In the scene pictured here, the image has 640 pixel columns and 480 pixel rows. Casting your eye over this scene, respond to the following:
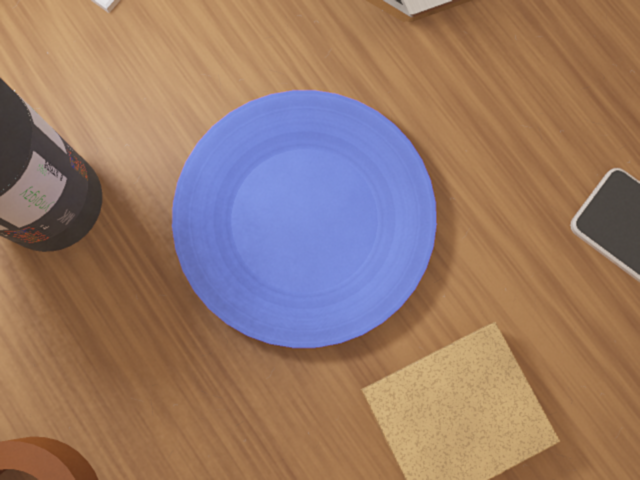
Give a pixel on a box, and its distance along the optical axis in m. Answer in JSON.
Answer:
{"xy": [460, 411], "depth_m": 0.552}

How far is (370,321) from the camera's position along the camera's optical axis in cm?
57.4

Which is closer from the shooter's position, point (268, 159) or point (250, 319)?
point (250, 319)

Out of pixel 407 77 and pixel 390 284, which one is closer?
pixel 390 284

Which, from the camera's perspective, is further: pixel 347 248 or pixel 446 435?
pixel 347 248

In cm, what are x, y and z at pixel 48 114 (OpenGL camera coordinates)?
(-23.2, 10.7, -62.8)

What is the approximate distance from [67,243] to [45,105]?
4.97 inches

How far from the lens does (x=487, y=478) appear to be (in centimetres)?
54.3

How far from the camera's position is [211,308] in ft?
1.88

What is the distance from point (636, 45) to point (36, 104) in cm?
52.2

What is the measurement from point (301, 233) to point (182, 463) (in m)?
0.20

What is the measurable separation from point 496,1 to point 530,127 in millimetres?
119

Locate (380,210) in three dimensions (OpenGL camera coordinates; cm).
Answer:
(5.0, 2.4, -60.7)

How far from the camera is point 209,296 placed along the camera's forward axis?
1.894ft

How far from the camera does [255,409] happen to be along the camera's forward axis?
0.58m

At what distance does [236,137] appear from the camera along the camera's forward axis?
60.8 cm

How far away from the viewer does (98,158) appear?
0.62m

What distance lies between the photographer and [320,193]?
611mm
